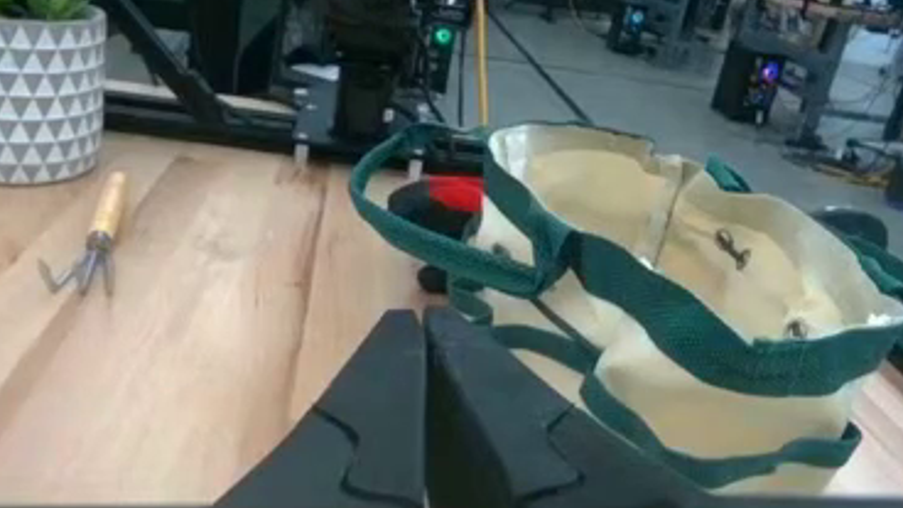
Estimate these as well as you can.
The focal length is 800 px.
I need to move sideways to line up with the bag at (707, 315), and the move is 9.1cm to the right.
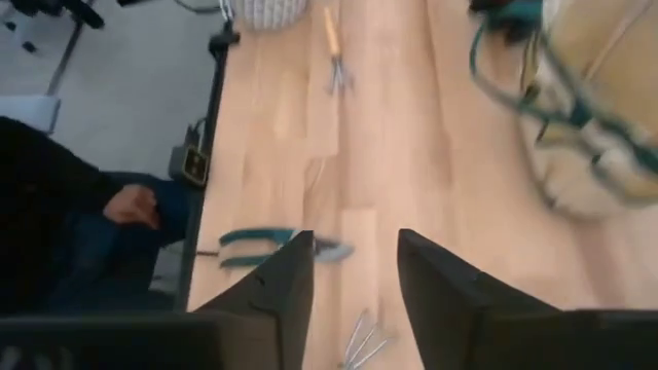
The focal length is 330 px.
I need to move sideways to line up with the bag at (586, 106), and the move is 18.6cm to the right.
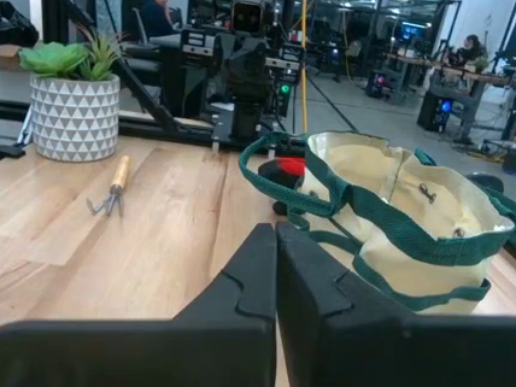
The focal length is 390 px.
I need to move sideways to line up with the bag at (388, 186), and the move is 14.3cm to the right.
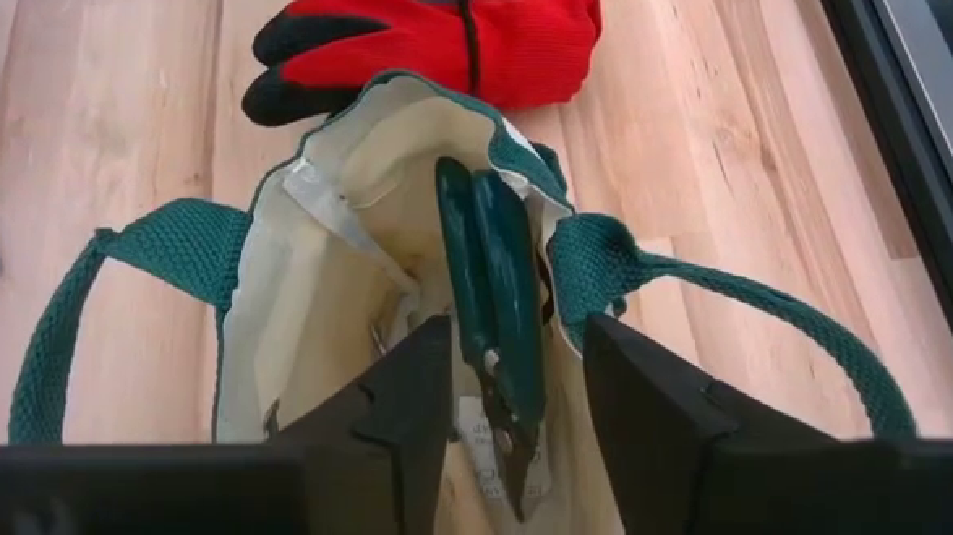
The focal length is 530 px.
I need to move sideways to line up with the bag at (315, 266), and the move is 6.0cm to the left.
